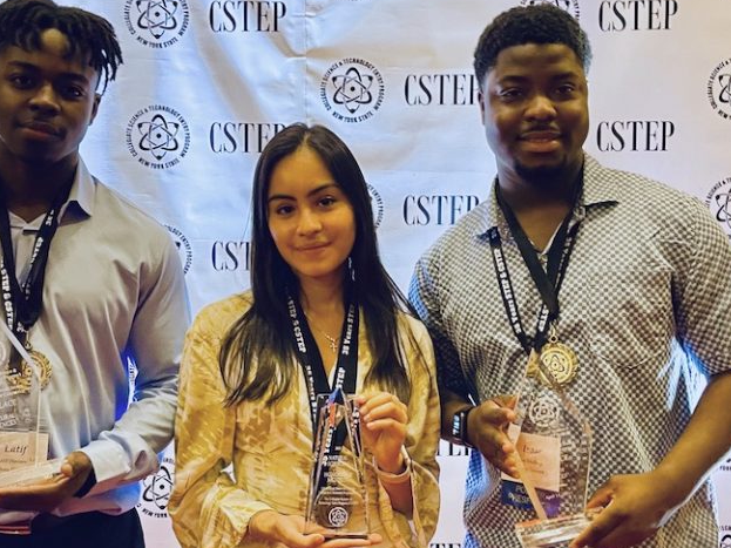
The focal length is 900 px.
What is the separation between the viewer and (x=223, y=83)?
299 centimetres

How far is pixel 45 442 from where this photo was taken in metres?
1.77

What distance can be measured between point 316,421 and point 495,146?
2.40ft

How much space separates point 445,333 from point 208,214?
129 cm

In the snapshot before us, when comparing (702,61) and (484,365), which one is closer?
(484,365)

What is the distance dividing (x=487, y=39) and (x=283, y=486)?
3.48ft

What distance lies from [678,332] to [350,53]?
5.12 ft

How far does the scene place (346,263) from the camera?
1929mm

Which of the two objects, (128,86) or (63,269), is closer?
(63,269)

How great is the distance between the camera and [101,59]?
6.79ft

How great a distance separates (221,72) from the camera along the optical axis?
9.82 feet

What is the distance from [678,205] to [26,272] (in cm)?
140

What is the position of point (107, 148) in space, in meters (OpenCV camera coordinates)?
(-0.87, -0.42, 2.99)

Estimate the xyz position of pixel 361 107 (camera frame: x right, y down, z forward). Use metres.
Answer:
(-0.01, -0.56, 3.02)

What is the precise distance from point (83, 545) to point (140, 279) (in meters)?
0.61

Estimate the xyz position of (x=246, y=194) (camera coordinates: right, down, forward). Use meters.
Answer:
(-0.40, -0.27, 3.03)

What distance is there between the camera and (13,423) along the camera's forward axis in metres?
1.76

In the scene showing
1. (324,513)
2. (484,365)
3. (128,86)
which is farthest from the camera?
(128,86)

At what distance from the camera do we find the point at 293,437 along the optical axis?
68.1 inches

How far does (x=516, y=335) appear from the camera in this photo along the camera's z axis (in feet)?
6.09

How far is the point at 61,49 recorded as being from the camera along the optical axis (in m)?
1.94

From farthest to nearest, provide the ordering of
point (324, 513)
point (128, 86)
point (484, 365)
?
point (128, 86), point (484, 365), point (324, 513)

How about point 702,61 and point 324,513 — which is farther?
point 702,61
